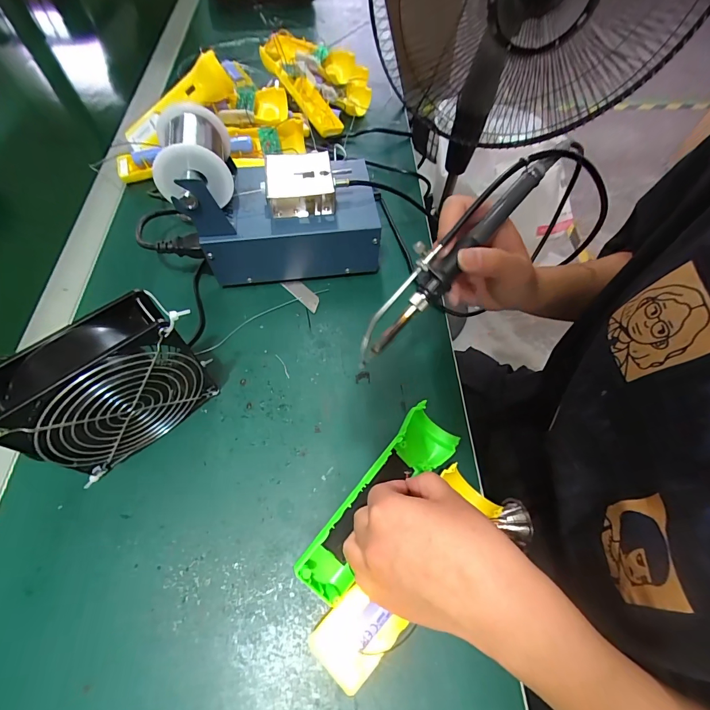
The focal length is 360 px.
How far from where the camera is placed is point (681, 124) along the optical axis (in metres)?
1.430

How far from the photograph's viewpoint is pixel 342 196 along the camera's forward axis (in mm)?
379

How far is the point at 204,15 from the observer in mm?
741

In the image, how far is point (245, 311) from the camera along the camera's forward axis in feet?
1.278

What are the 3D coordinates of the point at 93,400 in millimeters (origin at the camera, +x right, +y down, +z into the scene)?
(-178, 31, 246)

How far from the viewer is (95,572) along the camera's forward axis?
0.273 metres

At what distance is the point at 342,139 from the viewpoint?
52.7cm

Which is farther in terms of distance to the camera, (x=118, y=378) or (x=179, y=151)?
(x=179, y=151)

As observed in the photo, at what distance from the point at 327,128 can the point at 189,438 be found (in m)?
0.456

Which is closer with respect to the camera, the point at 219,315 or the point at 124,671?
the point at 124,671

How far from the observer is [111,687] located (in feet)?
0.799

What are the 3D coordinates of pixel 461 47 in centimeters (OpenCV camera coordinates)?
(16.2, -46.7, 54.7)

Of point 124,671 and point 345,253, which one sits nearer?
point 124,671

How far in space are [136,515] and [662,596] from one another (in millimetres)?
356

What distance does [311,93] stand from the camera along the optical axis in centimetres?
52.4

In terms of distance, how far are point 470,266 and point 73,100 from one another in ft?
4.088

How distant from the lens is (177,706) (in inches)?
9.46

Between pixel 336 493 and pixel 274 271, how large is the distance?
9.29 inches

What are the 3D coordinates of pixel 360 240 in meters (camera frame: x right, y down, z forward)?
(0.006, -0.118, 0.371)

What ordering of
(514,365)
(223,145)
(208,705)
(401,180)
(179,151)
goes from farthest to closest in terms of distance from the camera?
(514,365) > (401,180) > (223,145) > (179,151) > (208,705)

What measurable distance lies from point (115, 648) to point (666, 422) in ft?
1.297

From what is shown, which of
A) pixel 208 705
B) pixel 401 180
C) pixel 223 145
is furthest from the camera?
pixel 401 180

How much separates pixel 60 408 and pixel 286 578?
0.652 ft
